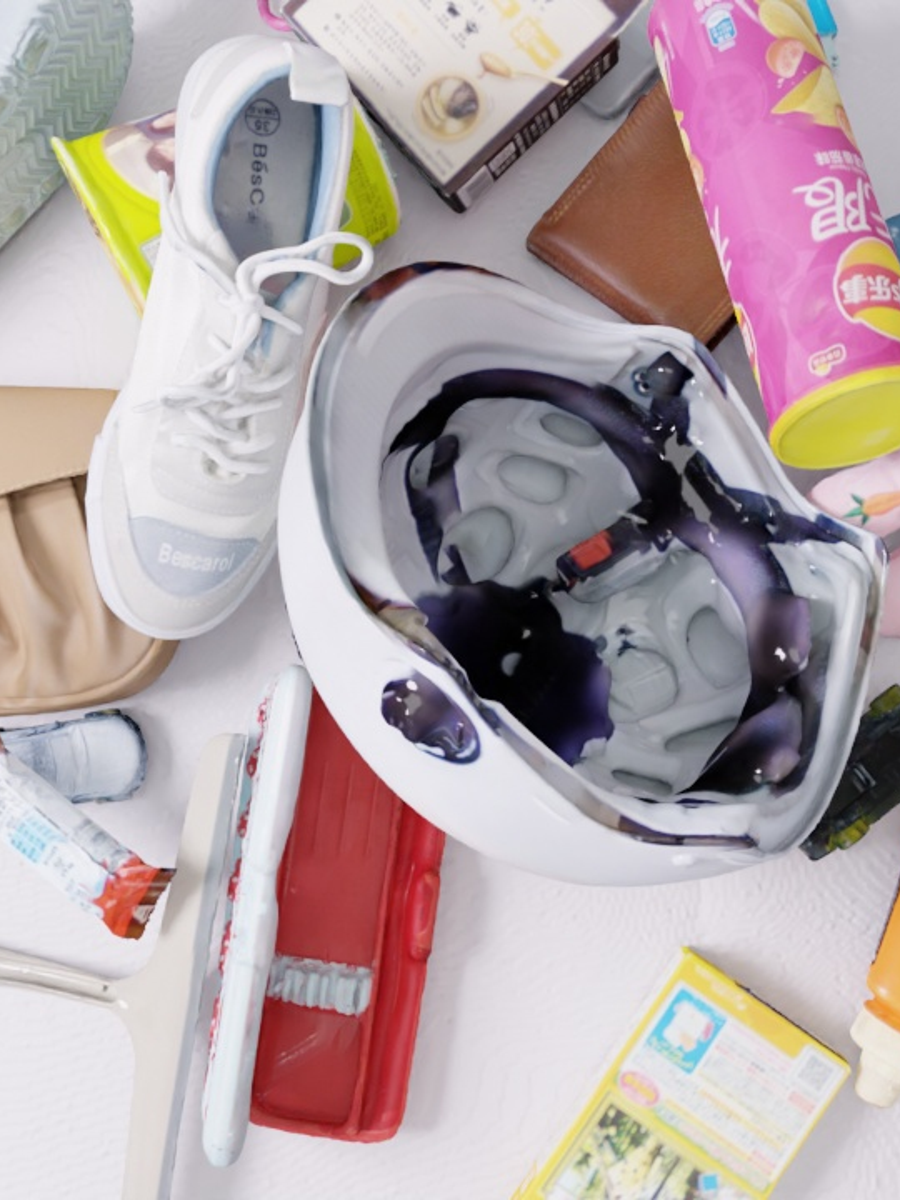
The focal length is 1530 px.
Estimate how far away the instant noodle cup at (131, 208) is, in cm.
67.0
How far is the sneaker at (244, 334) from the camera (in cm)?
59.3
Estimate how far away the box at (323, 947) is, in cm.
63.9
